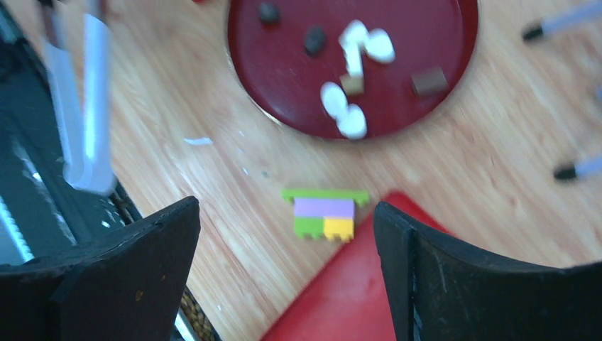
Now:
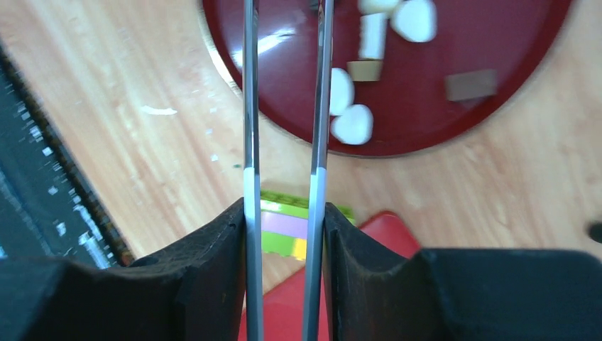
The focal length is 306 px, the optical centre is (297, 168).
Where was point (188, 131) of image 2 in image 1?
[222, 153]
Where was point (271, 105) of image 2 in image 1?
[290, 118]
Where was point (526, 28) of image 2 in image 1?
[455, 43]
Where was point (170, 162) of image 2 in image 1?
[209, 181]
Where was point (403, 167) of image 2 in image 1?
[397, 152]
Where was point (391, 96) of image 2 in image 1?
[375, 100]
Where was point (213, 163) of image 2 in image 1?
[245, 176]
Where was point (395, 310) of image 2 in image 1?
on the gripper
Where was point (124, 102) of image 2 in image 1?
[170, 140]
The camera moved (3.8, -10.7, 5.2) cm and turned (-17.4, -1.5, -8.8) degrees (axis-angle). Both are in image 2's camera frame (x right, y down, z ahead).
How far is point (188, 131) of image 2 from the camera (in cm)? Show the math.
Same point in image 1: (222, 153)
Lens distortion: small
Corrected for the turn = (222, 153) rotated by (17.4, 1.5, 8.8) degrees = (236, 44)
Shift in y = 44 − 131 = -87 px
Pixels from centre = 44 − 168 = -124 px
Depth = (focal length × move down − pixels from centre × move ahead) / shift = (306 × (-10.7) − (-124) × 5.2) / (-87) = (-3274.2 − (-644.8)) / (-87) = -2629.4 / (-87) = 30.2 cm
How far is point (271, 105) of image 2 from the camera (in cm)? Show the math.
Same point in image 1: (290, 118)
Lens distortion: small
Corrected for the turn = (290, 118) rotated by (17.4, 1.5, 8.8) degrees = (314, 15)
Shift in y = 15 − 105 = -90 px
Pixels from centre = 15 − 168 = -153 px
Depth = (focal length × move down − pixels from centre × move ahead) / shift = (306 × (-10.7) − (-153) × 5.2) / (-90) = (-3274.2 − (-795.6)) / (-90) = -2478.6 / (-90) = 27.5 cm
